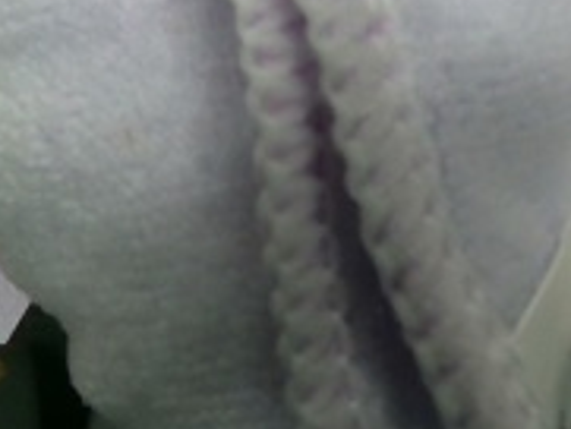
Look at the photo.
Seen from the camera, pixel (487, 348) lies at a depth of 2.5 in.
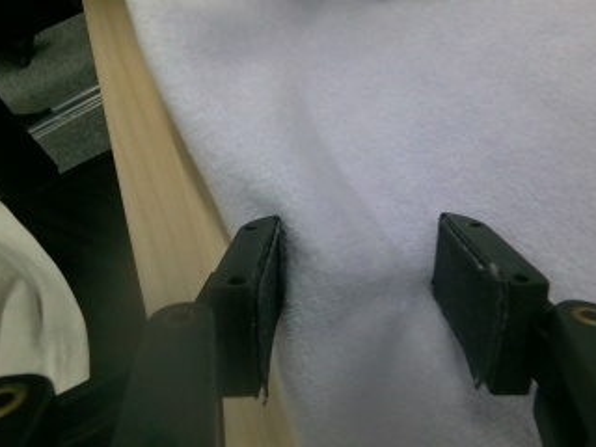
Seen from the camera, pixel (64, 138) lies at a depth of 53.8 in.
